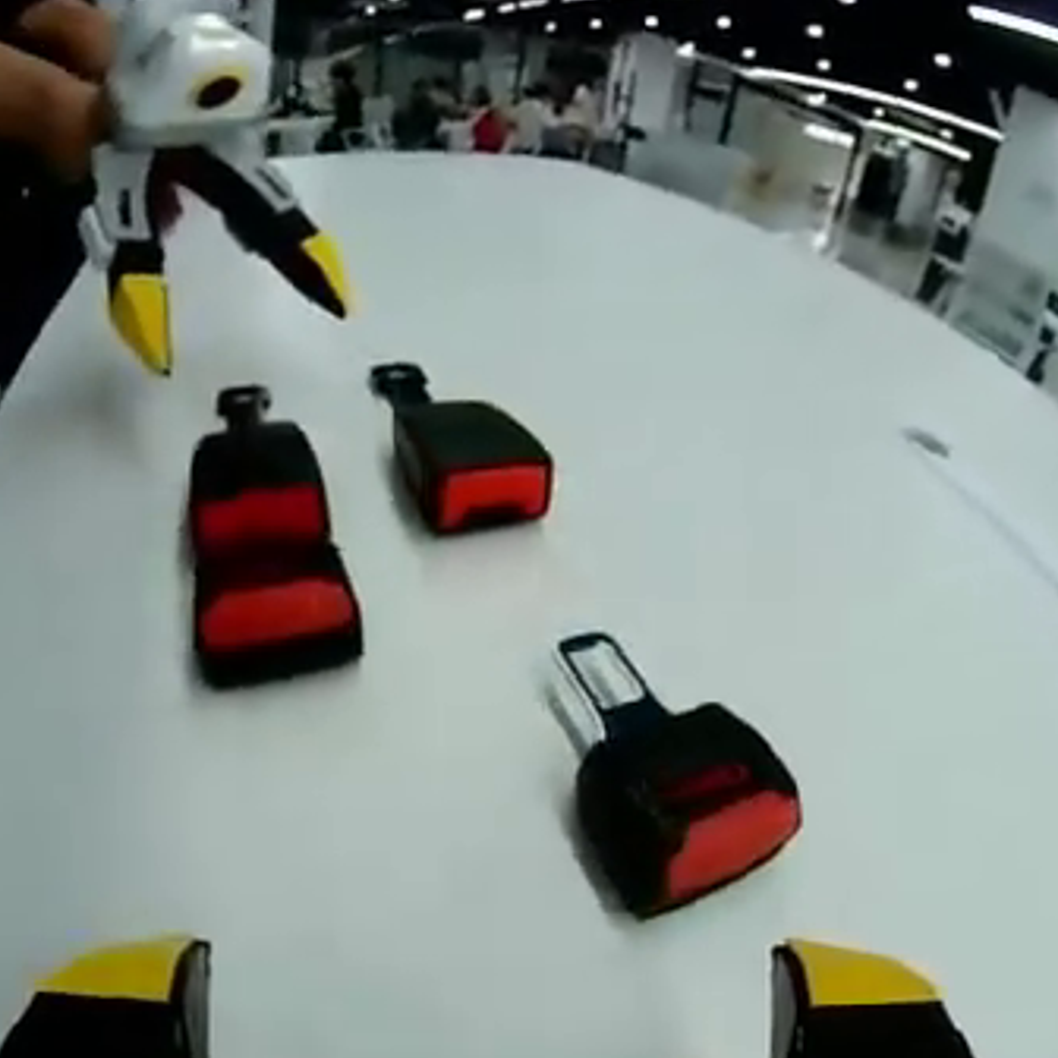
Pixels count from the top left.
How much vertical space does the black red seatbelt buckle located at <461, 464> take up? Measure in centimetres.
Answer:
around 3.3 cm
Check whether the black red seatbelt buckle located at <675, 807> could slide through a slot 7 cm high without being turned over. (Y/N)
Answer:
Y
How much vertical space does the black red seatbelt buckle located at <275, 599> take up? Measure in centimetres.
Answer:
around 3.4 cm
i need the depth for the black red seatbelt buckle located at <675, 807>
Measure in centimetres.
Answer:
around 15.4 cm
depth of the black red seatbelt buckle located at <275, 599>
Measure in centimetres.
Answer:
around 19.2 cm
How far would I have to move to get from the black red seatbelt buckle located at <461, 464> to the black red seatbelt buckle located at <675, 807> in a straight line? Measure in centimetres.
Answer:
around 14.8 cm
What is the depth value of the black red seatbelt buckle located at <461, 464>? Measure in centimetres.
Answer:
around 24.4 cm
